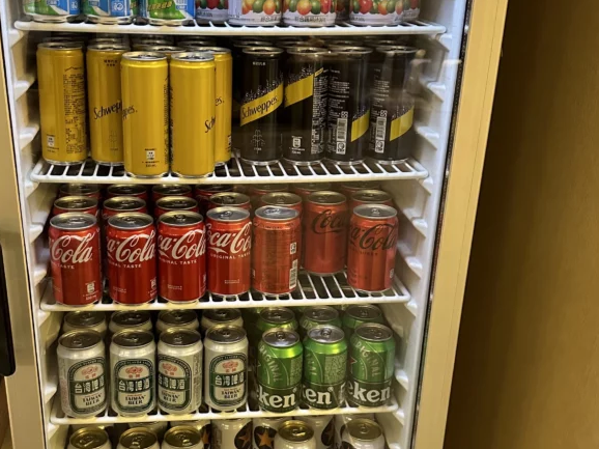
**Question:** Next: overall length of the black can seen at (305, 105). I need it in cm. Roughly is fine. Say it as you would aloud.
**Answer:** Fourteen centimetres.

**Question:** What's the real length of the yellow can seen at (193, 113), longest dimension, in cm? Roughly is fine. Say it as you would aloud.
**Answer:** Fifteen centimetres.

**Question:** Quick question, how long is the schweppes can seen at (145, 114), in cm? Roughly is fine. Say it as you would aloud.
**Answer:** Fifteen centimetres.

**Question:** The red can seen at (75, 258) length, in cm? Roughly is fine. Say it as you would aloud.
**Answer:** Eleven centimetres.

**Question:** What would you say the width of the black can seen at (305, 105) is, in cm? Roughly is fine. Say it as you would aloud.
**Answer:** Five centimetres.

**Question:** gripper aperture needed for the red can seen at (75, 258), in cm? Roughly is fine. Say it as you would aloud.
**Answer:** Six centimetres.

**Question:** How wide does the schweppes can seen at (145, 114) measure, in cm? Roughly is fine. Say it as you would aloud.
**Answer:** Five centimetres.

